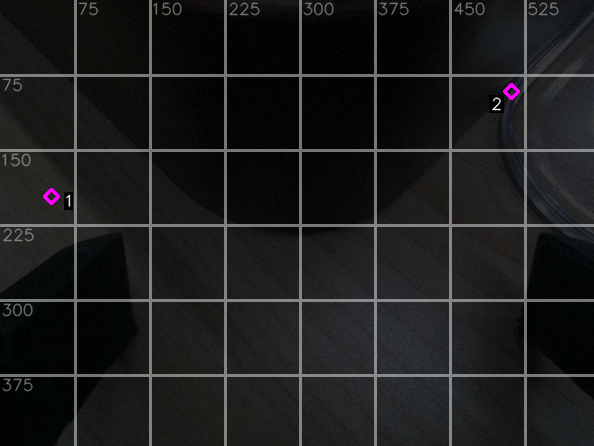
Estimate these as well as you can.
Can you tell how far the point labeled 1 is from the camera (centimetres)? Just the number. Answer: 11.1
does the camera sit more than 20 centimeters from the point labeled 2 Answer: no
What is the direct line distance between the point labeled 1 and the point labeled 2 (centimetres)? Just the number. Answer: 14.0
